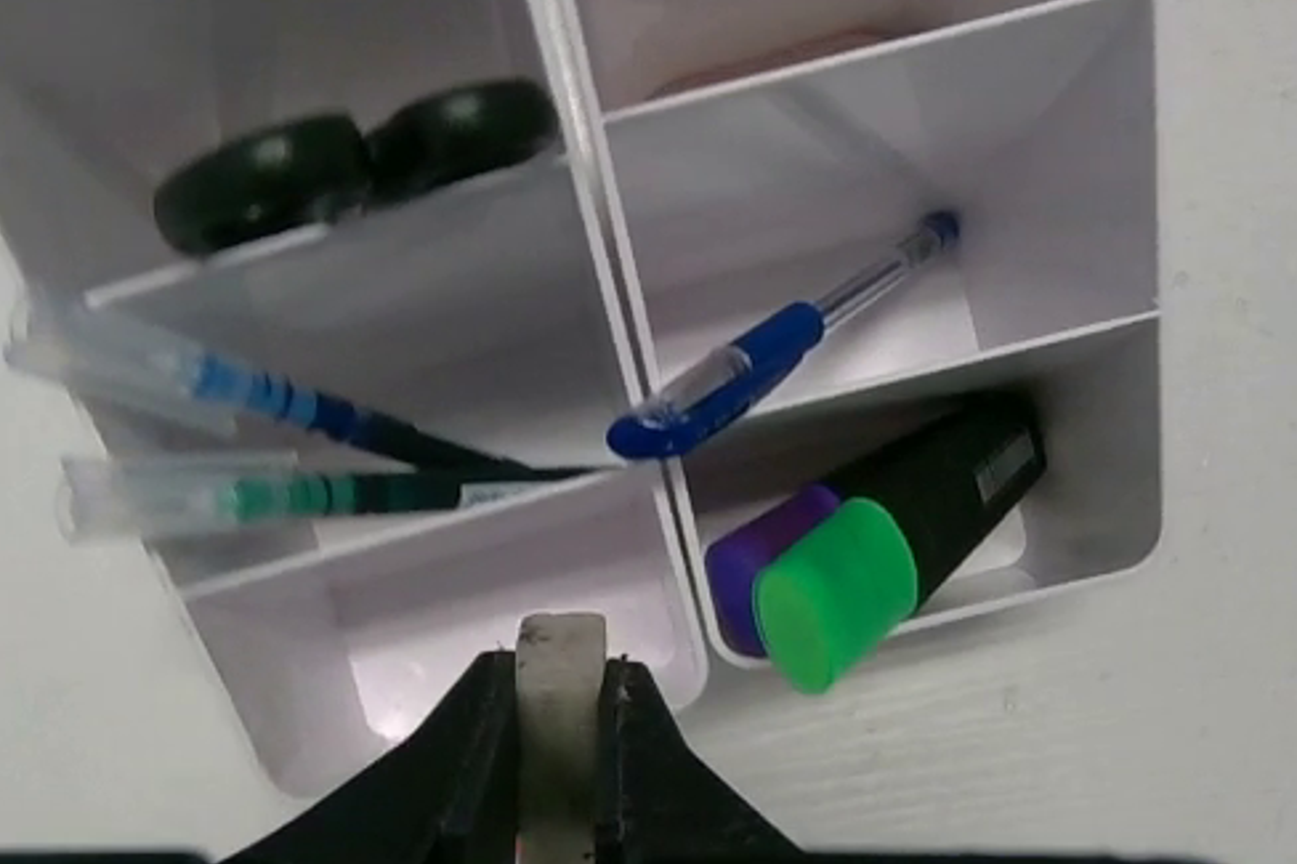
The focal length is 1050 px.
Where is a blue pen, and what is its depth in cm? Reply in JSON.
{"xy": [118, 357], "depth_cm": 17.8}
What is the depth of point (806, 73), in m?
0.17
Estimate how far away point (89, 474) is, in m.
0.18
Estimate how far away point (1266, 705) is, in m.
0.28
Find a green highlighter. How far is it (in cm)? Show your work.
Pixel: (931, 490)
Edges: (836, 473), (946, 577)
Apparent size = √((946 - 836)² + (577 - 473)²) = 151 px
Real size ≈ 3.1 cm
Depth = focal length × real size / apparent size = 1050 × 3.1 / 151 = 21.6 cm
